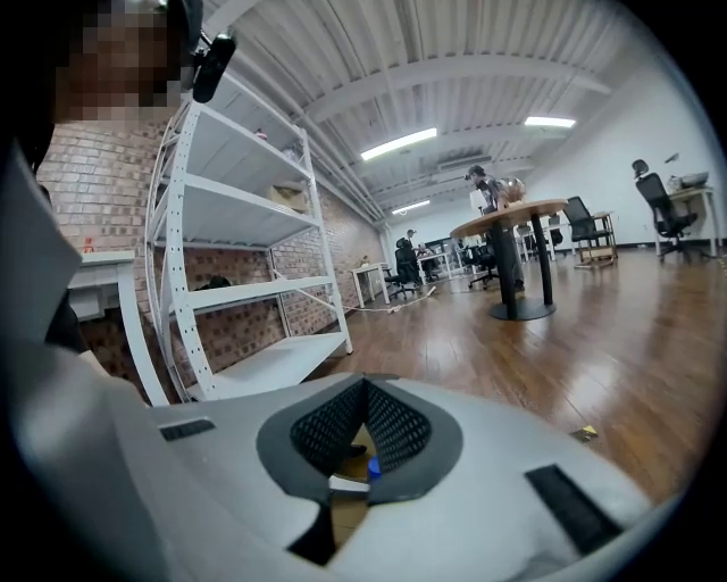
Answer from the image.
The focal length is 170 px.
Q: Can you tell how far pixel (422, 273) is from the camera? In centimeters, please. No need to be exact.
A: roughly 446 centimeters
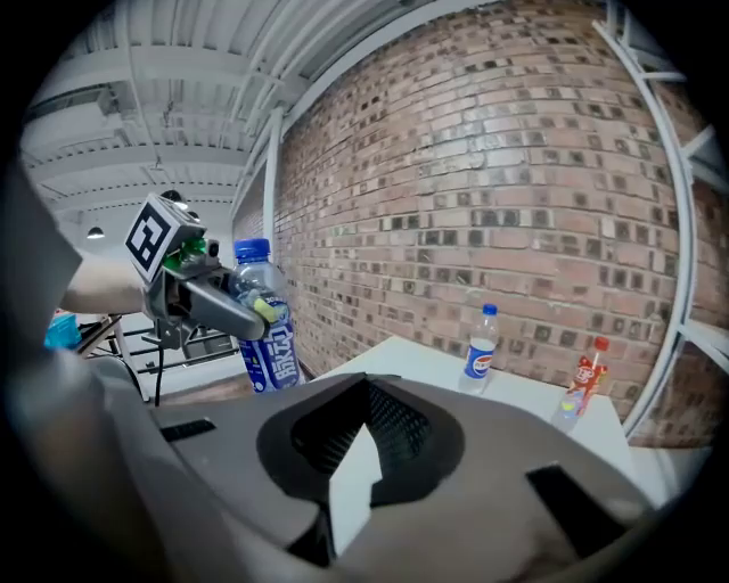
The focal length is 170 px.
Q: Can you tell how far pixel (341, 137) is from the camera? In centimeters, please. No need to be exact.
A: roughly 80 centimeters
